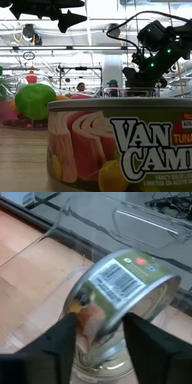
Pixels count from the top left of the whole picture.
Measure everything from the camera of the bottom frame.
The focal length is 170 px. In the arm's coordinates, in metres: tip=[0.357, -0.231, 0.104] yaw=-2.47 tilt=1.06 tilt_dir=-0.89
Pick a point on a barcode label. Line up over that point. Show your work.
Barcode label: pixel (124, 291)
Where the gripper would land: (99, 317)
Error right in the image ≈ 0.012 m
Error up in the image ≈ 0.003 m
Image right, in the arm's axes = (cos(yaw), sin(yaw)) = (cos(-2.47), sin(-2.47)) = (-0.783, -0.622)
Image up, in the arm's axes = (-sin(yaw), cos(yaw)) = (0.622, -0.783)
Move = error right × image right + error up × image up = 0.012 × (-0.783, -0.622) + 0.003 × (0.622, -0.783) = (-0.008, -0.010) m
New position = tip + move = (0.357, -0.231) + (-0.008, -0.010) = (0.349, -0.241) m
Distance to move = √((-0.008)² + (-0.010)²) = 0.013 m
Already lined up (within 0.02 m)? 0.013 < 0.02, so yes
